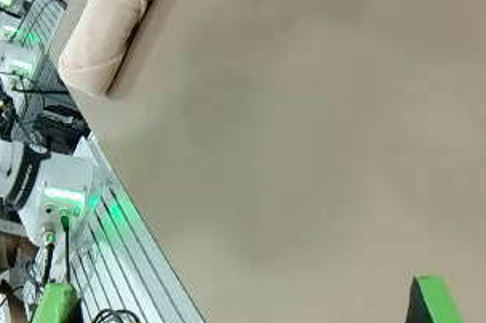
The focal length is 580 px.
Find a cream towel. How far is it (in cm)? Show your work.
Pixel: (91, 58)
Edge pixels: (88, 1), (136, 24)
Apparent size = √((136 − 88)² + (24 − 1)²) = 53 px
Real size ≈ 6.9 cm
Depth = focal length × real size / apparent size = 580 × 6.9 / 53 = 75.5 cm
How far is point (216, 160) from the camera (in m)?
0.470
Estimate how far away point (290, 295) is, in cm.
34.8
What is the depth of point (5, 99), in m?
2.098
